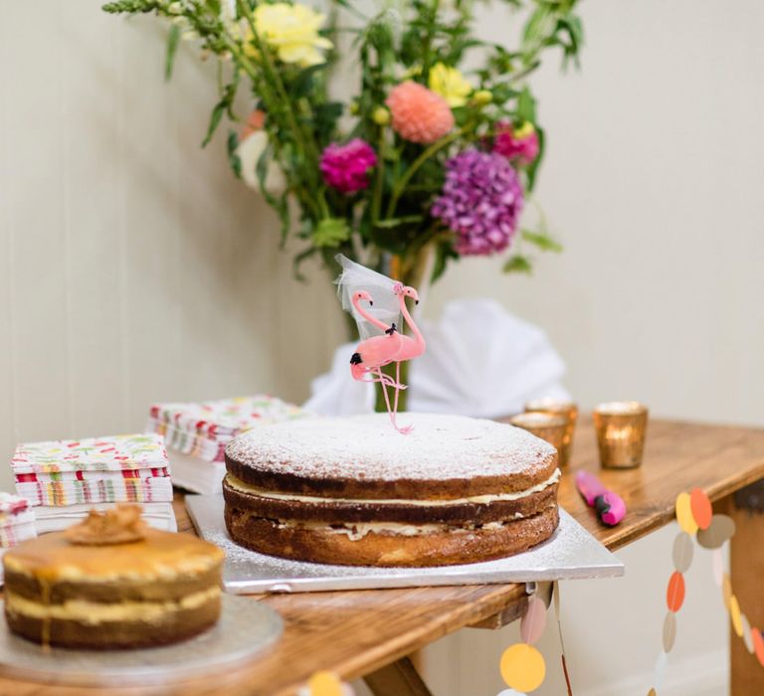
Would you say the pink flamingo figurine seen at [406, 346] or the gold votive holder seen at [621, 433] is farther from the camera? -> the gold votive holder
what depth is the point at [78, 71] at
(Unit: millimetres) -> ~1772mm
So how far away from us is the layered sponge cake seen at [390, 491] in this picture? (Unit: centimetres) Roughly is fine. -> ~127cm
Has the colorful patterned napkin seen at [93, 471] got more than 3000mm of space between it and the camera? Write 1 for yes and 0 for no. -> 0
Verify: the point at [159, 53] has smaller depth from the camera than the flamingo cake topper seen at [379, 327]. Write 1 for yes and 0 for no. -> 0
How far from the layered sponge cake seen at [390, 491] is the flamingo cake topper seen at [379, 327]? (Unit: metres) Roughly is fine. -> ~0.19m
